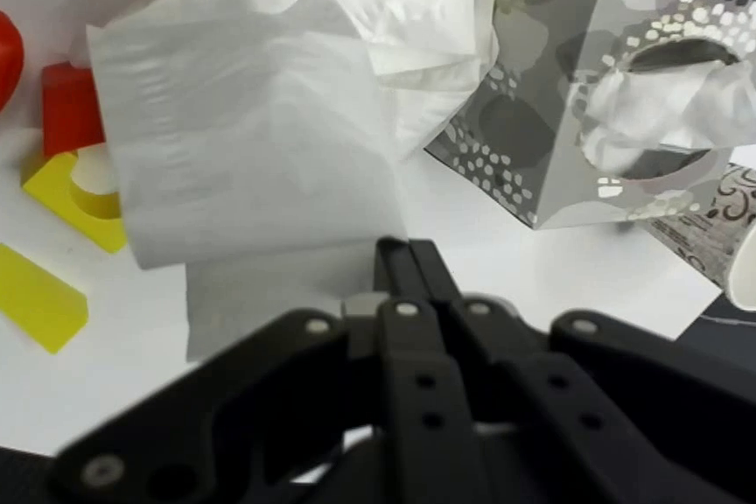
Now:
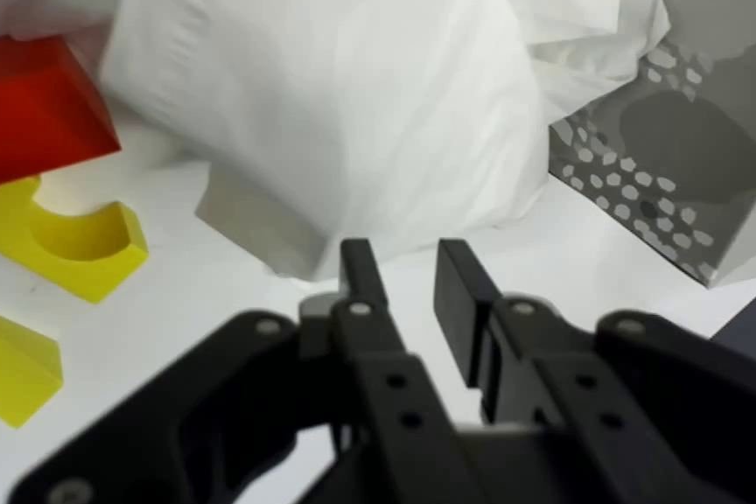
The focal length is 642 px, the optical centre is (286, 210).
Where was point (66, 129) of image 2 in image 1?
[93, 120]
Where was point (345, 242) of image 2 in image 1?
moved
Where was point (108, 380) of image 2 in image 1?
[123, 333]
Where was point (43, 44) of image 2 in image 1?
[82, 69]
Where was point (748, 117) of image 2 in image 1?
[540, 106]
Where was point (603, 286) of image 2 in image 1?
[544, 287]
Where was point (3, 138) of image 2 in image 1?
[54, 125]
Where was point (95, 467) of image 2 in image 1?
on the gripper
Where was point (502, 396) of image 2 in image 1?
on the gripper
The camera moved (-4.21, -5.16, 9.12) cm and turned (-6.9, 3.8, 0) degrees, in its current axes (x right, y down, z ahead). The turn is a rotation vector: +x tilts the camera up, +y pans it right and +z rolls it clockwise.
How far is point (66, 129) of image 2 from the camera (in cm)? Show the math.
Same point in image 1: (93, 120)
Lens distortion: small
With the camera's turn undone = (93, 120) rotated by (6.9, -3.8, 0) degrees = (40, 36)
Parallax in y = 36 - 129 = -93 px
Pixels from centre = 36 - 210 = -174 px
Depth = (focal length * move down - pixels from centre * move ahead) / parallax = (642 * (-5.16) - (-174) * 9.12) / (-93) = (-3312.72 - (-1586.88)) / (-93) = -1725.84 / (-93) = 18.6 cm
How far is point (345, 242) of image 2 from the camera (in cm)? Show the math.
Same point in image 1: it moved, so can't triangulate
Depth: about 16.5 cm
